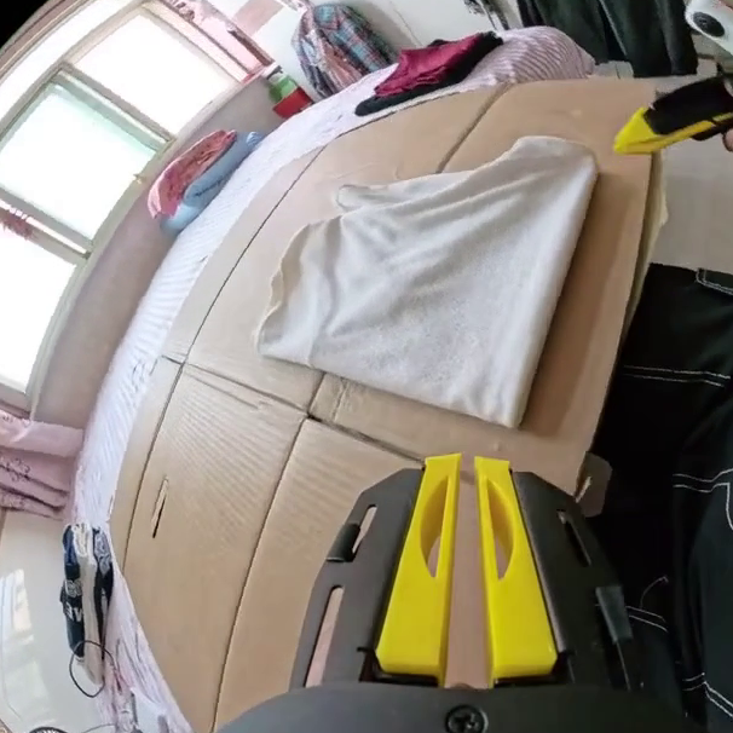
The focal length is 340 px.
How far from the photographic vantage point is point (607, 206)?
28.5 cm

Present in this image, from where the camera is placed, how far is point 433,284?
0.36 meters

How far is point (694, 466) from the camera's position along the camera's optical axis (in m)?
0.19

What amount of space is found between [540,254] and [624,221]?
0.10 meters

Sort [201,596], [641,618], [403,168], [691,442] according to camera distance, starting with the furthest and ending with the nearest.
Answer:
[403,168], [201,596], [691,442], [641,618]

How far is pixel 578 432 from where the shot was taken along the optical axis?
214 millimetres

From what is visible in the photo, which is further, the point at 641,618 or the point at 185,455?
the point at 185,455

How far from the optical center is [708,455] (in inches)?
7.09

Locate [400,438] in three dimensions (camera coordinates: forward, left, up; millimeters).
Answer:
(300, -30, -64)

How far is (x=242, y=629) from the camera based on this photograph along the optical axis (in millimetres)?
335

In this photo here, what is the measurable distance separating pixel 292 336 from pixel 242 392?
4.68 inches

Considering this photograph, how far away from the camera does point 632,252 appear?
0.822 ft

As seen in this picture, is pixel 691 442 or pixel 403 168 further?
pixel 403 168

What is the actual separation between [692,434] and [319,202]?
0.76 meters

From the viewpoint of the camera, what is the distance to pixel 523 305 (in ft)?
0.91

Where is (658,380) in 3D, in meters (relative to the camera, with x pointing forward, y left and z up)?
(0.227, -0.251, 0.003)

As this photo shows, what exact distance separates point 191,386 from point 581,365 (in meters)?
0.74

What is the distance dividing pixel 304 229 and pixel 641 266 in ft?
1.75

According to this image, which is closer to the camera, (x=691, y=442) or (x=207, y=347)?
(x=691, y=442)

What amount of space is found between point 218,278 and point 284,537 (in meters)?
0.82

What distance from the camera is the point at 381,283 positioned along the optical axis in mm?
417

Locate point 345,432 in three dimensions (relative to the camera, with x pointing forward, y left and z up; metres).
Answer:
(0.345, 0.022, -0.065)

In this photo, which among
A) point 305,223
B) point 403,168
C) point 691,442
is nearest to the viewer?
point 691,442
